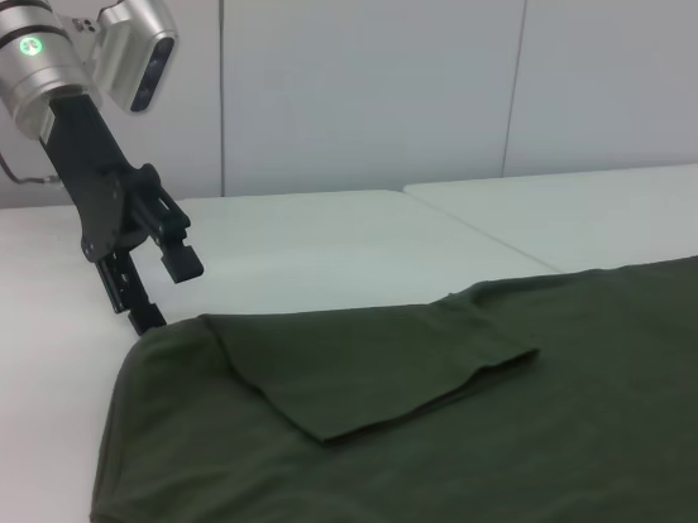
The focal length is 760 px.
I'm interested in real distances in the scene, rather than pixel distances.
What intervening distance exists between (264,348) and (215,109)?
45.4 cm

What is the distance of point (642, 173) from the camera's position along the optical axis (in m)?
1.099

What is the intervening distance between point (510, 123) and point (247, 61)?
371 mm

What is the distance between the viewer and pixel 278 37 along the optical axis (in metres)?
0.866

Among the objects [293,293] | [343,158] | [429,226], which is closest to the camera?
[293,293]

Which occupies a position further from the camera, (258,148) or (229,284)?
(258,148)

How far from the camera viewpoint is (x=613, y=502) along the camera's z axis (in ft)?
1.199

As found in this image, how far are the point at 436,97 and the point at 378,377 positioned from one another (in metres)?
0.584

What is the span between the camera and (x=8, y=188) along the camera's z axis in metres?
0.812

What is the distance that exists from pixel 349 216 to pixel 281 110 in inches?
6.66

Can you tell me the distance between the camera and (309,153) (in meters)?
0.928

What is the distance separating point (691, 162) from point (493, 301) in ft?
2.440

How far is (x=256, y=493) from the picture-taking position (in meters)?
0.356

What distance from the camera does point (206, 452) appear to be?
1.269ft

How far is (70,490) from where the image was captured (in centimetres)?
36.6

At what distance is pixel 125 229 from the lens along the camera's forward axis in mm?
481

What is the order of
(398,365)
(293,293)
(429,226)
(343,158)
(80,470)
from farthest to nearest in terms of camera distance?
(343,158) > (429,226) > (293,293) > (398,365) > (80,470)

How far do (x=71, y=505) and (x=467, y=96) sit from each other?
765 millimetres

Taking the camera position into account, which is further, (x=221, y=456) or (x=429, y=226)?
(x=429, y=226)

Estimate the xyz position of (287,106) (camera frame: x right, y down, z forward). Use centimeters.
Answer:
(-7.1, -18.0, 89.7)

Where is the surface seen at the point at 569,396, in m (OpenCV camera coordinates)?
(0.134, 0.082, 0.463)

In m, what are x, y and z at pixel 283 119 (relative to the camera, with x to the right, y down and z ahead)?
(-0.076, -0.166, 0.901)

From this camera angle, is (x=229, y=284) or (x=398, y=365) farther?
(x=229, y=284)
